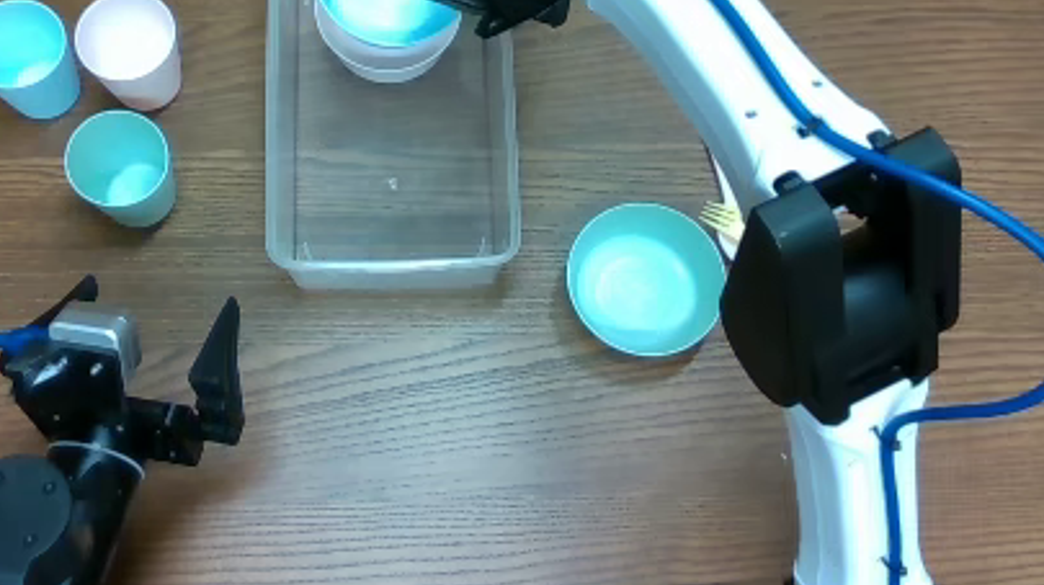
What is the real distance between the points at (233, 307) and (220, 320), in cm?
1.9
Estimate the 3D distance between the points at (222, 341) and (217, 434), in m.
0.062
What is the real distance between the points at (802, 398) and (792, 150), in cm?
11.6
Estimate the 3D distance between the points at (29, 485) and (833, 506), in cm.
41.0
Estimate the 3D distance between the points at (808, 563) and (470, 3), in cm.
40.1
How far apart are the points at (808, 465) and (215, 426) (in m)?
0.344
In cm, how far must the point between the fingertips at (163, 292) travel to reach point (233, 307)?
5.2
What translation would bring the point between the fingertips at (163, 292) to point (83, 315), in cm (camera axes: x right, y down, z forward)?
-5.3, 1.5, 0.2
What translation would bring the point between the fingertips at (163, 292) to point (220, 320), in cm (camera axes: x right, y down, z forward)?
4.3, 1.4, -3.6
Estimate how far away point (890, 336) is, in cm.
54.1
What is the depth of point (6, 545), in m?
0.571
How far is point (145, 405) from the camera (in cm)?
68.7
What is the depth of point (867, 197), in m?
0.548
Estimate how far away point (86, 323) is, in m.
0.771
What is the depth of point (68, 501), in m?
0.585
